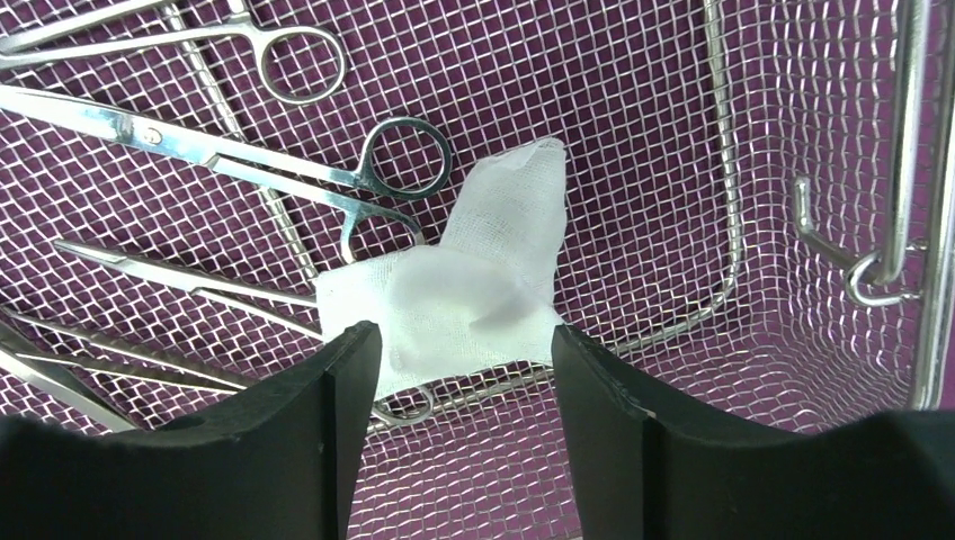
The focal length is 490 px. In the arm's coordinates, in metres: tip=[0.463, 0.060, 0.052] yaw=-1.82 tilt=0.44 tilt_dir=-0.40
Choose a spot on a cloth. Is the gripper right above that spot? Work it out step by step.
Cloth: pixel (455, 297)
Going straight down, the gripper lands at: (459, 291)
Offset right in the image ≈ -0.001 m
Offset up in the image ≈ -0.002 m
Image right, in the arm's axes = (cos(yaw), sin(yaw)) = (cos(-1.82), sin(-1.82)) = (-0.247, -0.969)
Image up, in the arm's axes = (-sin(yaw), cos(yaw)) = (0.969, -0.247)
Move = offset right × image right + offset up × image up = -0.001 × (-0.247, -0.969) + (-0.002) × (0.969, -0.247) = (-0.002, 0.001) m
New position = tip + move = (0.463, 0.060) + (-0.002, 0.001) = (0.461, 0.061) m
Length of the move = √((-0.002)² + 0.001²) = 0.002 m
Lined up (within 0.02 m)? 0.002 < 0.02, so yes
